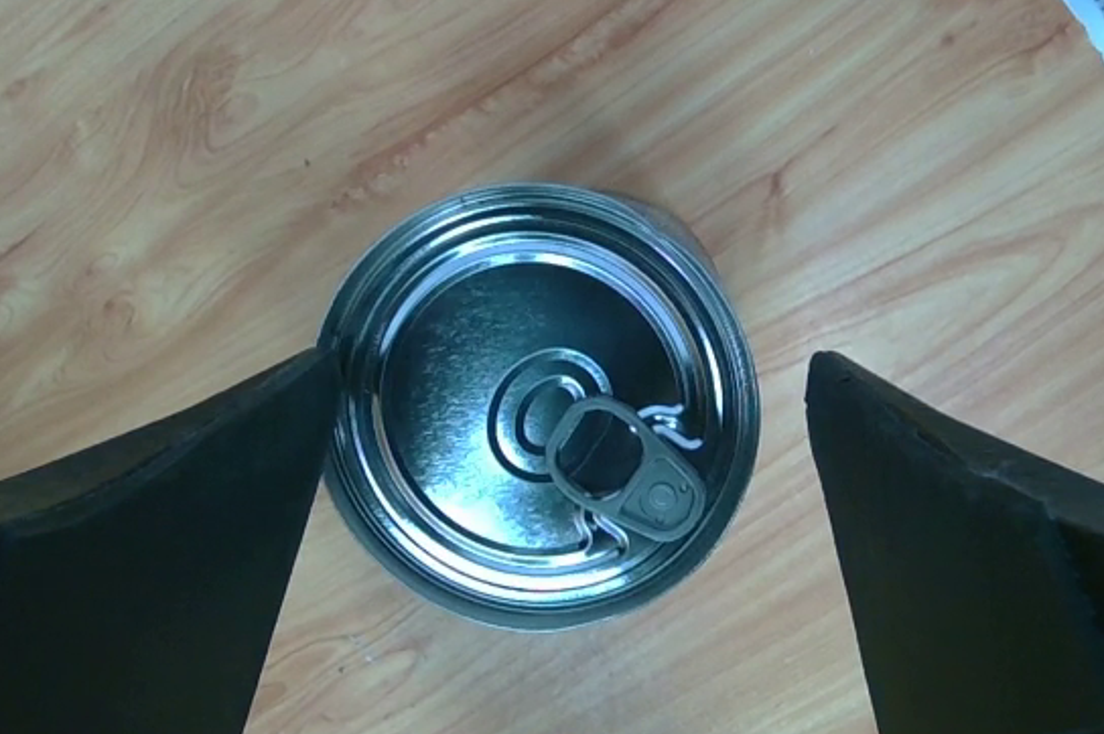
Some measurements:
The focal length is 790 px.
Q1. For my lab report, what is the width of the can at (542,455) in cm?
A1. I'd say 7.7 centimeters.

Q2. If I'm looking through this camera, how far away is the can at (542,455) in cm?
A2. Roughly 14.2 centimeters from the viewpoint.

